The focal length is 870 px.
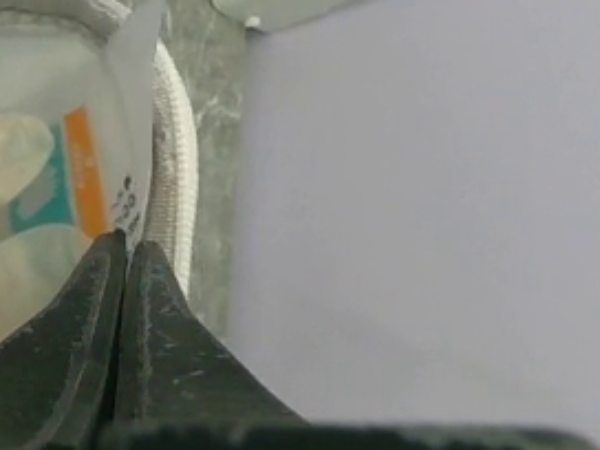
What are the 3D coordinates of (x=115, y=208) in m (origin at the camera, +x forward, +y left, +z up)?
(0.158, 0.034, 0.003)

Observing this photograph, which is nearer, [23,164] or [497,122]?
[23,164]

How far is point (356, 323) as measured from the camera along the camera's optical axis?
27.88 inches

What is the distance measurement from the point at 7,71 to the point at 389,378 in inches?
21.34

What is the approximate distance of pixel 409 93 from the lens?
2.374 ft

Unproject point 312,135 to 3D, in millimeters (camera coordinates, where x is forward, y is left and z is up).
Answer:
(759, -9, 78)

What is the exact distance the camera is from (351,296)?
2.343 feet

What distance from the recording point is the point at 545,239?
2.143 ft

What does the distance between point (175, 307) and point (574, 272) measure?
569mm

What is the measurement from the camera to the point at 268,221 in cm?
76.4

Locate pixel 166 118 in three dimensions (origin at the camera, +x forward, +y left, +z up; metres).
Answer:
(0.163, 0.026, 0.021)

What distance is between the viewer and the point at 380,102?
2.407 ft

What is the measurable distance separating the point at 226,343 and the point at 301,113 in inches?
8.26

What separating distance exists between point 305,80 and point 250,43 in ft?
0.226

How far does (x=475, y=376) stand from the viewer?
0.658 meters

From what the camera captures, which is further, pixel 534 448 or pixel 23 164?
pixel 23 164

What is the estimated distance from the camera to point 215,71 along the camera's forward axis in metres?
0.718

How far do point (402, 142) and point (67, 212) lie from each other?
22.45 inches

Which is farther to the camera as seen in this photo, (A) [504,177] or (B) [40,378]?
(A) [504,177]

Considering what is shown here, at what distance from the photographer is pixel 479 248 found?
0.674 m

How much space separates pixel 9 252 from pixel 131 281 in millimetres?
61

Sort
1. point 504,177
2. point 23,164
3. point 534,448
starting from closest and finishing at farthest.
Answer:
point 534,448
point 23,164
point 504,177

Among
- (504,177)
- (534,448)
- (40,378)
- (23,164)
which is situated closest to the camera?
(534,448)
